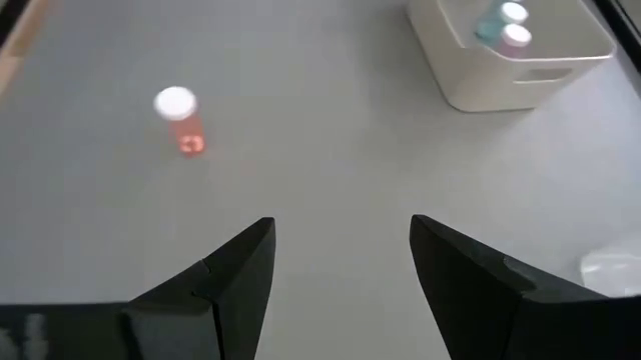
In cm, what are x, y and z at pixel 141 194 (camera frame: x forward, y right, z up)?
(25.8, -14.0, -1.4)

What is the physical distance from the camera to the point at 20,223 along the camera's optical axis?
0.24m

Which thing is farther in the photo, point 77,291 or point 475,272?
point 77,291

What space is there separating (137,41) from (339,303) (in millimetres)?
319

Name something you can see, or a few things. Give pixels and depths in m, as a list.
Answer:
- white bin (516, 50): 0.318 m

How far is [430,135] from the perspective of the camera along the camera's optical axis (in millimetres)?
323

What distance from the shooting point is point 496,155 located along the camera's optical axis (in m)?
0.32

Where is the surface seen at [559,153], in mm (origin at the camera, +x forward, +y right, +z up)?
(335, 252, 25)

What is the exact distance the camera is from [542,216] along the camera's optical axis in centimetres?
29.8

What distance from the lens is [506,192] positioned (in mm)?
304

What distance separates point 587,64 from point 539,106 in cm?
7.4

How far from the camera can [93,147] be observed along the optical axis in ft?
0.89

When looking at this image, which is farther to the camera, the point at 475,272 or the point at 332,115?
the point at 332,115

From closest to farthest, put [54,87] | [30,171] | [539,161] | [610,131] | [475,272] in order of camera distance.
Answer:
1. [475,272]
2. [30,171]
3. [54,87]
4. [539,161]
5. [610,131]

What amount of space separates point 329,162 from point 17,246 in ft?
0.79

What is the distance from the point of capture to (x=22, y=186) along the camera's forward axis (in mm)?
248

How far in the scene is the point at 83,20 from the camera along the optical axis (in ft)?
1.09

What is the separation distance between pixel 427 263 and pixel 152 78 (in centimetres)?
31.2
